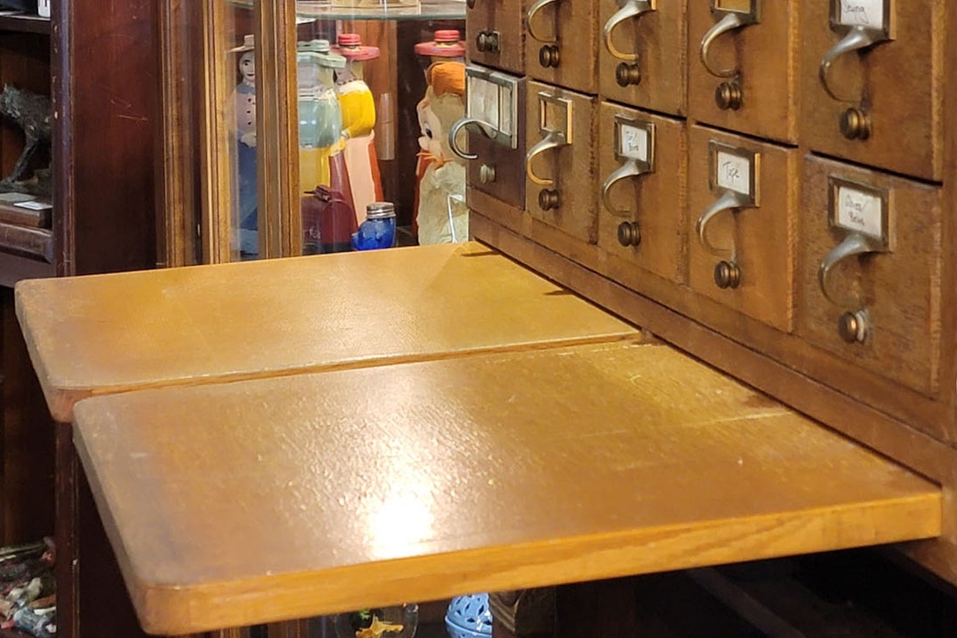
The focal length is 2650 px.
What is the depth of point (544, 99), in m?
1.72
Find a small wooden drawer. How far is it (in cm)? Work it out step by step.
Pixel: (871, 270)
Endpoints: (845, 165), (899, 382)
Size in the image = √((899 - 845)² + (382 - 165)²) = 224 px
True size ≈ 12.1 cm
Depth = focal length × true size / size in the image = 2650 × 12.1 / 224 = 143.1 cm
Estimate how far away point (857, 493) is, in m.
1.40
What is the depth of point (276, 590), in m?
1.32
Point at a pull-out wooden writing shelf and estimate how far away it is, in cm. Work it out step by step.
Pixel: (468, 485)
Endpoints: (94, 491), (930, 485)
Size in the image = √((930 - 94)² + (491 - 485)²) = 836 px
True size ≈ 44.0 cm
Depth = focal length × true size / size in the image = 2650 × 44.0 / 836 = 139.5 cm
